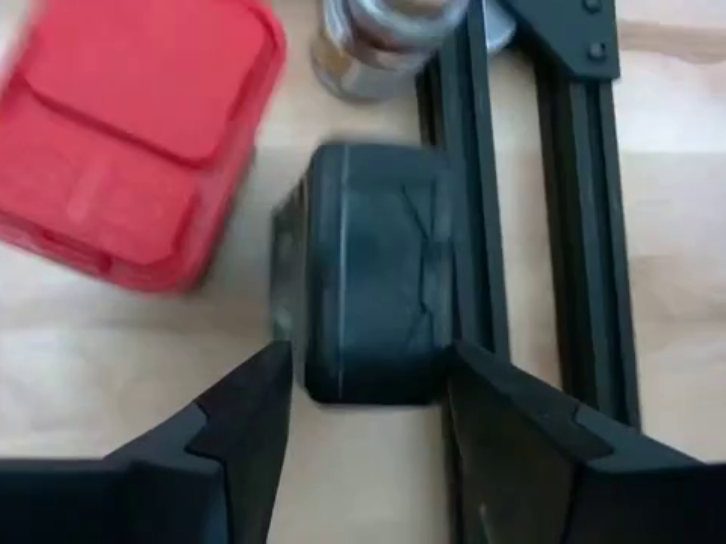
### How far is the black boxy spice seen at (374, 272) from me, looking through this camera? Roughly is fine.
0.10 metres.

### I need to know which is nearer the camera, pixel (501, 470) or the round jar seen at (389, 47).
Pixel (501, 470).

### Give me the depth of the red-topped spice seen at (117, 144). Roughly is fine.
0.09 metres.

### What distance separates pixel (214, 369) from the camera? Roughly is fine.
0.17 metres.

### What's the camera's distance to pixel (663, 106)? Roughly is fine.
0.23 metres.

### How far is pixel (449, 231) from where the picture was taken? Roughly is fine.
0.11 metres.

